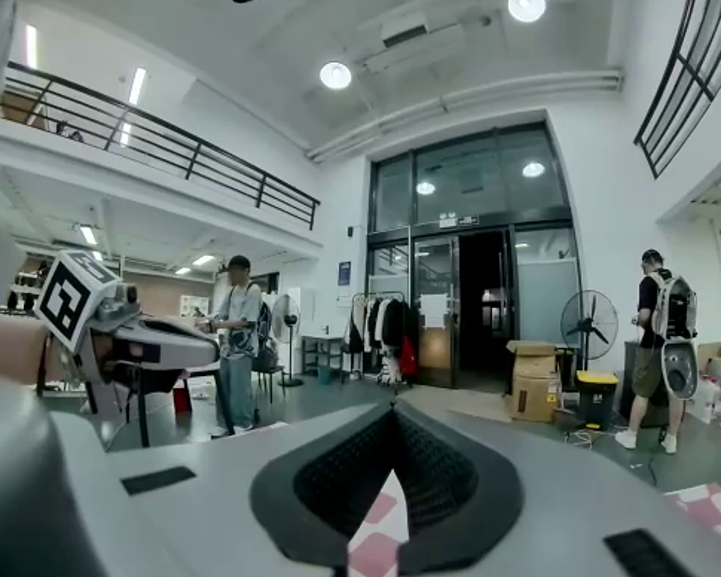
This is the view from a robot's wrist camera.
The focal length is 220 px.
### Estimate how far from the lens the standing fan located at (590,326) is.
1.69 m

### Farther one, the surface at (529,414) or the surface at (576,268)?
the surface at (576,268)

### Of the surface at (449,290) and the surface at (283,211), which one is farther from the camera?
the surface at (283,211)

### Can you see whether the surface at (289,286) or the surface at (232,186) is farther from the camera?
the surface at (289,286)

